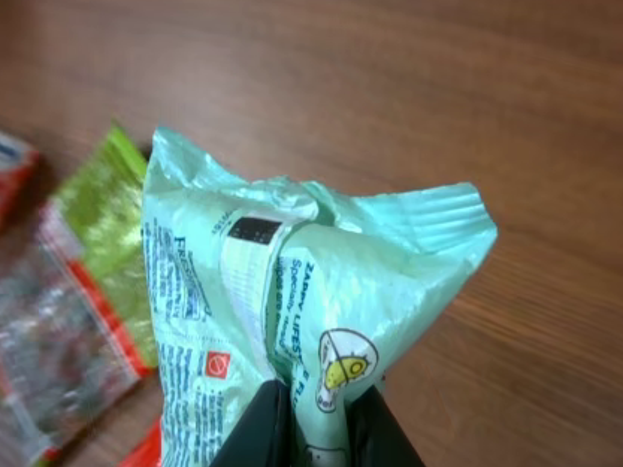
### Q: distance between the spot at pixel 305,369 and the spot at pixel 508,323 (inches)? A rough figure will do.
7

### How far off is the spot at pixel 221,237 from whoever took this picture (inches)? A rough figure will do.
4

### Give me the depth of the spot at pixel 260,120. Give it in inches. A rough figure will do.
12

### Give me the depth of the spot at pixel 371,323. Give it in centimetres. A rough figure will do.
8

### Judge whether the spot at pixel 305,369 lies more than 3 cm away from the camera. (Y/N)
Y

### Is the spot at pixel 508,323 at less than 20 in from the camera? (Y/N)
Y

